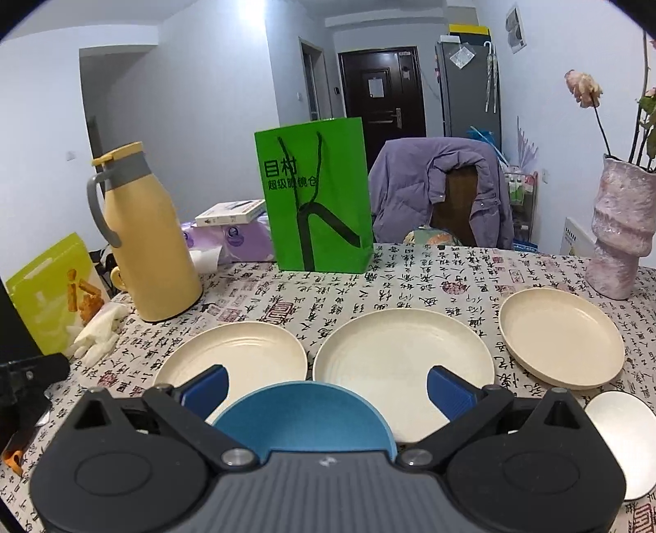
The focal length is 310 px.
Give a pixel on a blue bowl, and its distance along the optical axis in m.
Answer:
(304, 418), 0.263 m

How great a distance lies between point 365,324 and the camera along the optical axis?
404mm

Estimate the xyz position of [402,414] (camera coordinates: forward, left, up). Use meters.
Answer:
(0.297, -0.078, -0.124)

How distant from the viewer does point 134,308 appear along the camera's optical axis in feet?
1.826

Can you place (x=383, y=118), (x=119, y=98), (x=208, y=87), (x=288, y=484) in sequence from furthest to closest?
1. (x=383, y=118)
2. (x=119, y=98)
3. (x=208, y=87)
4. (x=288, y=484)

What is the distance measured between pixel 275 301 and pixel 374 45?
489.0 centimetres

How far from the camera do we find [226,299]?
0.542 m

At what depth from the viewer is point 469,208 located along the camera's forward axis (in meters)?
1.032

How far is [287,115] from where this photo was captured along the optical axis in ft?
8.561

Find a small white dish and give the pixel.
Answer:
[627,435]

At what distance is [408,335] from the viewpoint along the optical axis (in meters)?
0.397

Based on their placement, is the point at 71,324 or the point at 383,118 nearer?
the point at 71,324

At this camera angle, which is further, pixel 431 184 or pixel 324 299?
pixel 431 184

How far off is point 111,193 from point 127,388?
1.024ft

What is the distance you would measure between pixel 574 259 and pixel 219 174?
3.152m

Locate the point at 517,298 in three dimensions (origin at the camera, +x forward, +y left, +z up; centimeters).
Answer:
(39.3, -28.2, -0.3)

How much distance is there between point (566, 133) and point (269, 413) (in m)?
1.749

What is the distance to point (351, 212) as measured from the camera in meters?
0.505

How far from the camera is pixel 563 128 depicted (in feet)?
3.446
